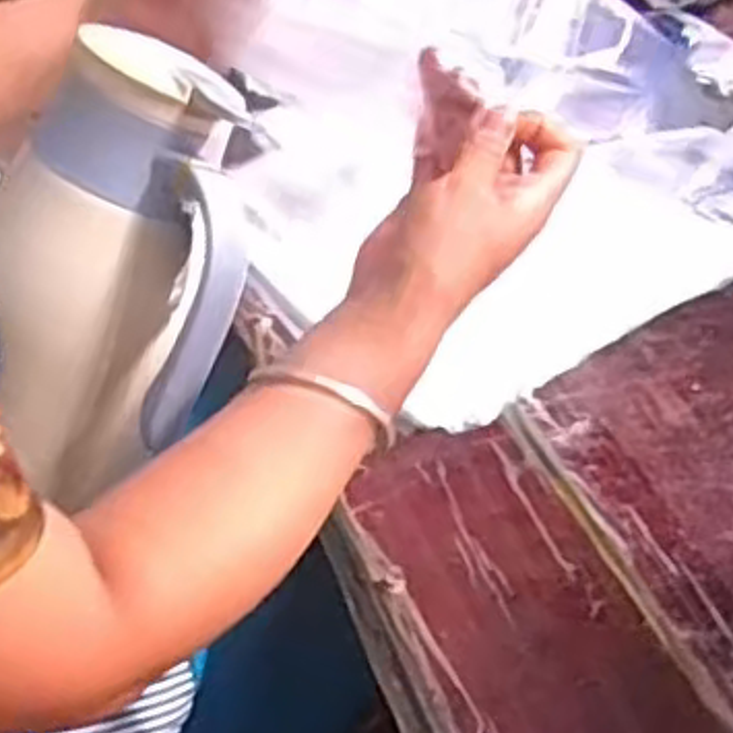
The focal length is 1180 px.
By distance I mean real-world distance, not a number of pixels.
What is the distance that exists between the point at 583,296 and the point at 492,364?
85 millimetres

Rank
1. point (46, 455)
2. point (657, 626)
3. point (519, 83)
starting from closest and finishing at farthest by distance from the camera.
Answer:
point (657, 626)
point (46, 455)
point (519, 83)

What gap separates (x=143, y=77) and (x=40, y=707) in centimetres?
30.7

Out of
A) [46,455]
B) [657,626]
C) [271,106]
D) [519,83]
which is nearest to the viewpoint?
[657,626]

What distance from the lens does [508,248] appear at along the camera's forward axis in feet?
1.900

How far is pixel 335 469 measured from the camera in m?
0.532

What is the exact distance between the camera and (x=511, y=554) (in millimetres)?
605

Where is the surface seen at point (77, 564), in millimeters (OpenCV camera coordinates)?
(-113, 78, 460)

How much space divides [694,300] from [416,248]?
277 millimetres

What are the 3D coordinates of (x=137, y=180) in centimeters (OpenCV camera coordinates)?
(-11.2, -8.9, 60.2)

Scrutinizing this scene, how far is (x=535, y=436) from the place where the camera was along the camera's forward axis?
670 mm

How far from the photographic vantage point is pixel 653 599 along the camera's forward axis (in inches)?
22.90

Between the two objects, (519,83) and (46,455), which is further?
(519,83)

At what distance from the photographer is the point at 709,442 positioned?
2.179 feet

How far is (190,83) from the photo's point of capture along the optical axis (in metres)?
0.594

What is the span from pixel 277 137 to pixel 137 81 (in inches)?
12.90

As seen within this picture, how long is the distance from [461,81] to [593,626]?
26.9 cm

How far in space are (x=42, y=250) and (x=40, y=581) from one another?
0.220m

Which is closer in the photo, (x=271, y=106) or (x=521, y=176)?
(x=521, y=176)

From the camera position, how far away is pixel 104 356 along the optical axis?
0.619m

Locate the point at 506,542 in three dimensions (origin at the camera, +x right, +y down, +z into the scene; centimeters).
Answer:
(7.4, 9.2, 61.2)

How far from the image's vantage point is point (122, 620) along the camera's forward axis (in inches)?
18.29
